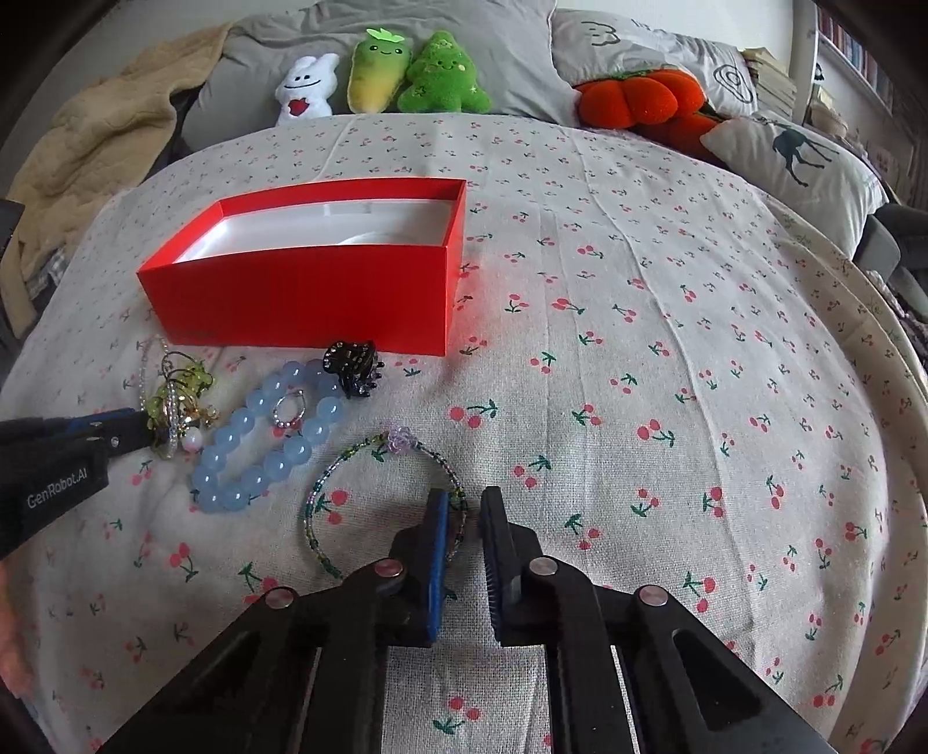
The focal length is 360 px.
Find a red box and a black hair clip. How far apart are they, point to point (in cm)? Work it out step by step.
Red box: pixel (239, 276), depth ≈ 12.9 cm
Black hair clip: pixel (355, 362), depth ≈ 13.9 cm
Offset in the image plane ≈ 7.0 cm
Depth offset = 13.9 − 12.9 = 1.0 cm
Total distance = √(offset in the image plane² + depth offset²) = √(7.0² + 1.0²) = 7.1 cm
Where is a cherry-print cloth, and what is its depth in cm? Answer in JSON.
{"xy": [684, 391], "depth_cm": 15.5}
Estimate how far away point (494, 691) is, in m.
0.07
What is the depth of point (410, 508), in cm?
11.9
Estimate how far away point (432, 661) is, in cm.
8.2
